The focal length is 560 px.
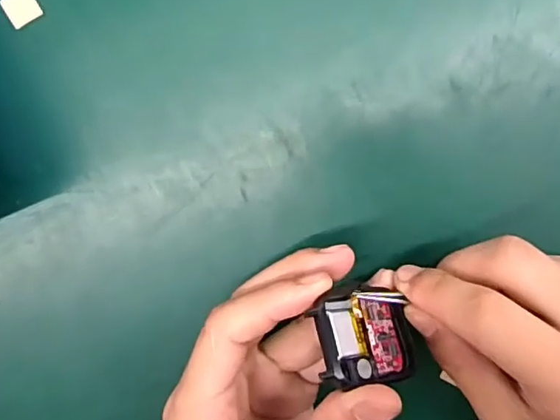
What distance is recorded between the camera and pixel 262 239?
28.1 cm

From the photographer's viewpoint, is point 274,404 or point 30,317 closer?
point 274,404

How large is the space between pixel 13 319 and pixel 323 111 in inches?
7.36

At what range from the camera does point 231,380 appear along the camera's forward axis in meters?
0.23

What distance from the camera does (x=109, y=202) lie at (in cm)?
28.6

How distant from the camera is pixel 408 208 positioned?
275mm

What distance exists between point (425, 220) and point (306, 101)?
84mm

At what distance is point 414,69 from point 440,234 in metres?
0.08

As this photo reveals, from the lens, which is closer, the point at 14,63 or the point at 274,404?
the point at 274,404

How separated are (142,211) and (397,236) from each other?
0.418ft

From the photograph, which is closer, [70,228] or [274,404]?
[274,404]

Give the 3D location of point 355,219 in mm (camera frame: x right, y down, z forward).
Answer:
(38, 4, 278)

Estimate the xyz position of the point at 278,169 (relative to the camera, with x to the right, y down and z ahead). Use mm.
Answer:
(0, -20, 276)

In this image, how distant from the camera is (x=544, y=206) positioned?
26.6 centimetres

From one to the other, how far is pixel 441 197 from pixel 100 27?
18.8cm

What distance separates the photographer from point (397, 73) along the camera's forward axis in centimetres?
26.6

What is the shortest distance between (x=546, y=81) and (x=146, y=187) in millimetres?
204

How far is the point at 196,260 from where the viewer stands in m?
0.29

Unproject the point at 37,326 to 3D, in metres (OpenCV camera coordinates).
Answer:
(-0.121, 0.058, 0.297)

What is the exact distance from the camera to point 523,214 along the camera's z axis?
0.27 metres

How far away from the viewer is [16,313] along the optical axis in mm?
296
